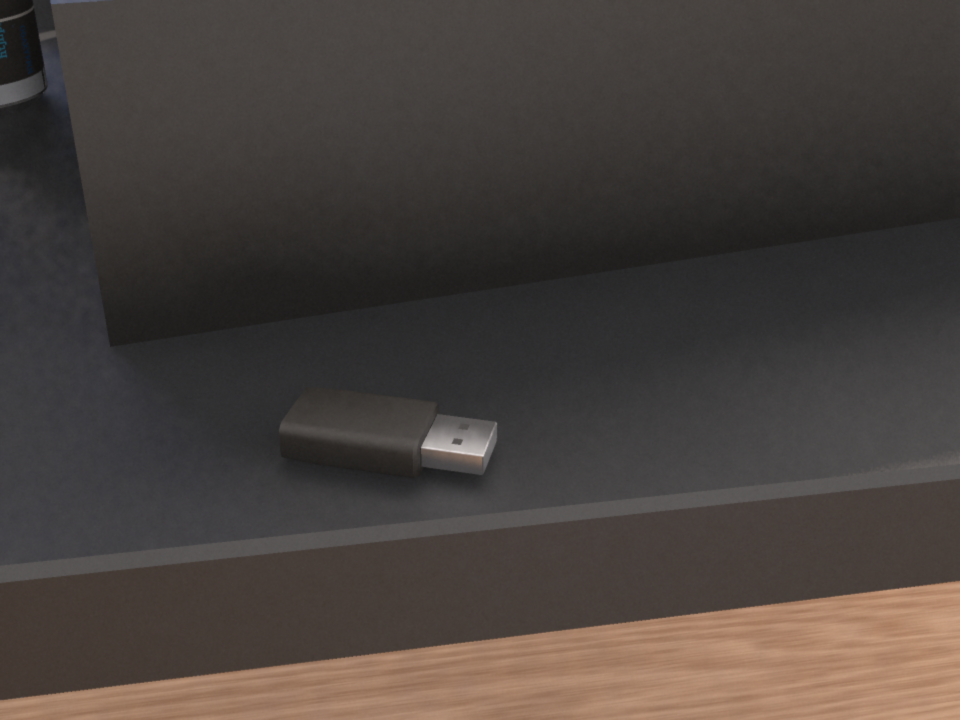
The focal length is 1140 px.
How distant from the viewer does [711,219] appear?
0.296 m

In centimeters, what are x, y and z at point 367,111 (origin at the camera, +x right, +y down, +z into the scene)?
(-2.5, -5.5, 25.0)

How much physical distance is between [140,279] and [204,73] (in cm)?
4.8

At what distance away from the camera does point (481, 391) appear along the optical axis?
240 millimetres

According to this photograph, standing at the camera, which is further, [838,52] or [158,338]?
[838,52]

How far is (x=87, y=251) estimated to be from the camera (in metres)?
0.300

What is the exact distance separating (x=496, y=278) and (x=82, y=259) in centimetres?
10.9

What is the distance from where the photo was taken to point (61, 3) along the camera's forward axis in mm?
219

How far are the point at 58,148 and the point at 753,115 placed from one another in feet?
0.733

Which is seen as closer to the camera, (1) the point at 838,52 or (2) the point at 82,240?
(1) the point at 838,52

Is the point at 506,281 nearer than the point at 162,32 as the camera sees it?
No

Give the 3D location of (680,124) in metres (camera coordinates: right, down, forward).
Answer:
(0.049, -0.058, 0.279)

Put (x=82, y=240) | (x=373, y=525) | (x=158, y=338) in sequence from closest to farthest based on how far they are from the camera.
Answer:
(x=373, y=525), (x=158, y=338), (x=82, y=240)

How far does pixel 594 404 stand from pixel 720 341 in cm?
4.2

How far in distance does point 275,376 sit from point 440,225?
5.5cm

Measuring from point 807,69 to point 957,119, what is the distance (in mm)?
54

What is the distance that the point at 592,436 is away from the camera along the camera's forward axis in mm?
225

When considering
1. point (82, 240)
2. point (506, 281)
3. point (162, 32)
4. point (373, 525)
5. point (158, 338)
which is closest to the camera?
point (373, 525)

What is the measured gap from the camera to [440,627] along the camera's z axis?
21.1cm

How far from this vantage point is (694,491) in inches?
8.24

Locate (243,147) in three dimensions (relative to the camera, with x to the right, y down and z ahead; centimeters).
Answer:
(-5.1, -4.6, 24.4)

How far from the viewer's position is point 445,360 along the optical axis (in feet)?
0.824

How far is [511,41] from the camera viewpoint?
25.4 centimetres
